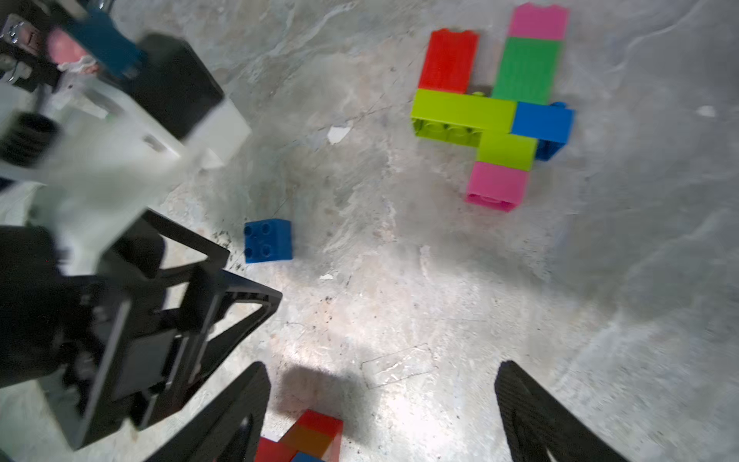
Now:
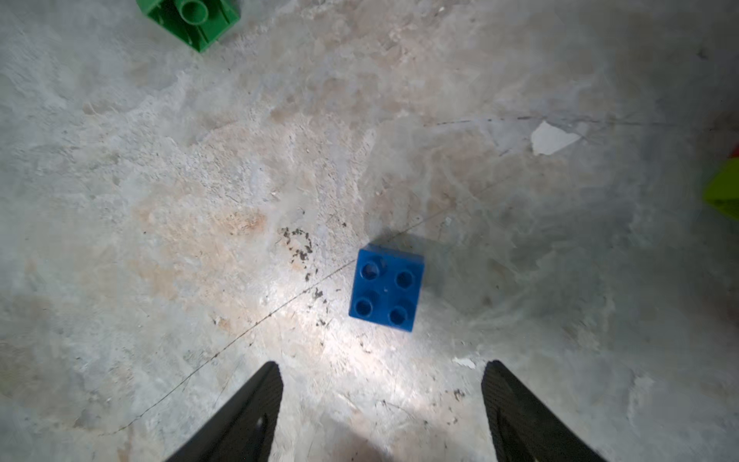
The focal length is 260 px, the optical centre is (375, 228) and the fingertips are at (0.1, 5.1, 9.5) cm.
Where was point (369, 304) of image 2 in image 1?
[251, 249]
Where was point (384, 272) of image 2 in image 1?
[256, 228]
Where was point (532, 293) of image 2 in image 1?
[351, 220]
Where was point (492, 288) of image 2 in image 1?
[330, 225]
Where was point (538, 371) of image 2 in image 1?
[367, 266]
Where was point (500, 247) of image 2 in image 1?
[328, 200]
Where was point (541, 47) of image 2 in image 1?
[320, 92]
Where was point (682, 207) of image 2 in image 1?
[410, 144]
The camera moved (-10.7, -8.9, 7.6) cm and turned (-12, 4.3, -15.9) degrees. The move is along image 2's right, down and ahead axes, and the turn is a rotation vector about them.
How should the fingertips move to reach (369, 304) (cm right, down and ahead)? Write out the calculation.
In image 1: (251, 249)
Lens distortion: small
Corrected for the turn = (251, 249) rotated by (12, -4.3, 15.9) degrees = (230, 155)
Parallax in y = 155 - 304 = -149 px
Pixels from centre = 155 - 228 = -73 px
Depth = (focal length · move down - pixels from centre · move ahead) / parallax = (260 · (-8.9) - (-73) · 7.6) / (-149) = (-2314 - (-554.8)) / (-149) = -1759.2 / (-149) = 11.8 cm
Right of the camera ≈ -0.3 cm
Down from the camera ≈ 3.2 cm
Offset = (right, down, depth) - fingertips = (-0.3, 3.2, 11.8) - (0.1, 5.1, 9.5) = (-0.4, -1.9, 2.3) cm
Is that point where the fingertips would close? no
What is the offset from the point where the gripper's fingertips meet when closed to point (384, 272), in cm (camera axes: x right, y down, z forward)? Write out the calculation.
In image 1: (256, 228)
Lens distortion: small
Corrected for the turn = (256, 228) rotated by (12, -4.3, 15.9) degrees = (240, 134)
Parallax in x = 240 - 384 = -144 px
Pixels from centre = 240 - 375 = -135 px
Depth = (focal length · move right - pixels from centre · move ahead) / parallax = (260 · (-10.7) - (-135) · 7.6) / (-144) = (-2782 - (-1026)) / (-144) = -1756 / (-144) = 12.2 cm
Right of the camera ≈ 0.4 cm
Down from the camera ≈ 1.9 cm
Offset = (right, down, depth) - fingertips = (0.4, 1.9, 12.2) - (0.1, 5.1, 9.5) = (0.3, -3.2, 2.7) cm
Is that point where the fingertips would close? no
